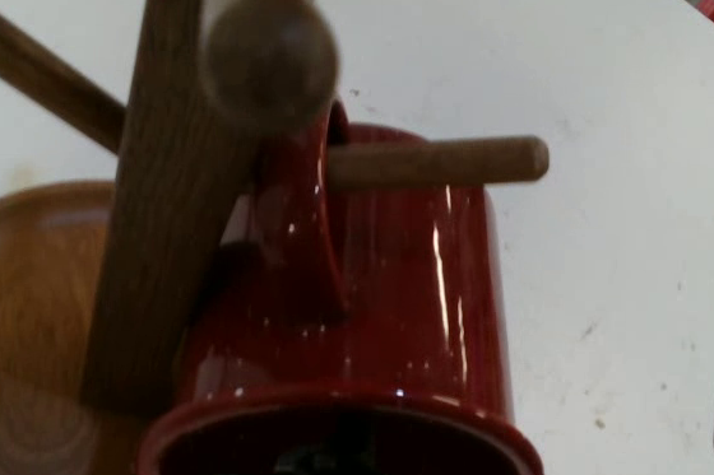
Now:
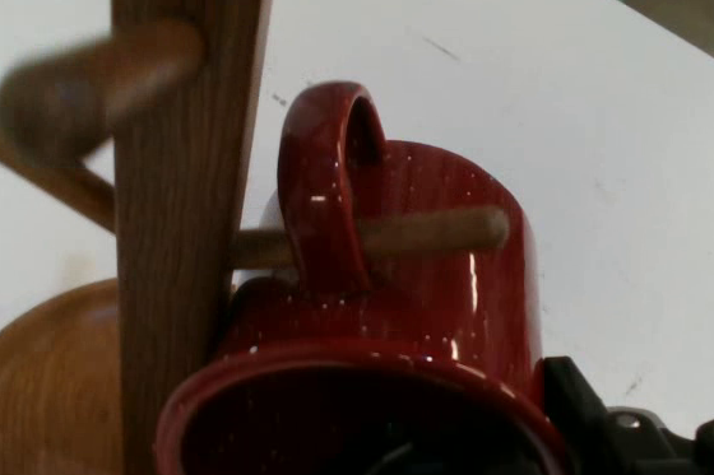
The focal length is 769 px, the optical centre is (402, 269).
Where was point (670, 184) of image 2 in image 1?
[636, 130]
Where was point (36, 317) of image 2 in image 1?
out of view
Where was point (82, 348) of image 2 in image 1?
[29, 263]
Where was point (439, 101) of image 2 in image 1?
[412, 25]
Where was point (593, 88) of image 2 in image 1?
[568, 24]
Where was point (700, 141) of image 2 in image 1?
[668, 89]
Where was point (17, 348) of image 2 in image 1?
out of view
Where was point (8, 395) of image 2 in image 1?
out of view
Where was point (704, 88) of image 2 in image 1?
[675, 34]
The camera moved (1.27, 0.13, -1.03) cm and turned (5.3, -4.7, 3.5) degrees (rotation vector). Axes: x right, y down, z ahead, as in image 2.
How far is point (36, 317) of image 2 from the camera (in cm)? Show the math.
Match in image 1: out of view, so can't triangulate
Depth ≈ 28.7 cm
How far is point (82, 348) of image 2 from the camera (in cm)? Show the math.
Match in image 1: (29, 263)
Lens distortion: small
Without the rotation = (29, 263) rotated by (-5.3, 4.7, -3.5) degrees = (105, 353)
Shift in x = 105 - 82 = 23 px
Pixels from centre = 105 - 402 = -297 px
Depth = (focal length * move right - pixels from centre * move ahead) / shift = (769 * 1.27 - (-297) * (-1.03)) / 23 = (976.63 - 305.91) / 23 = 670.72 / 23 = 29.2 cm
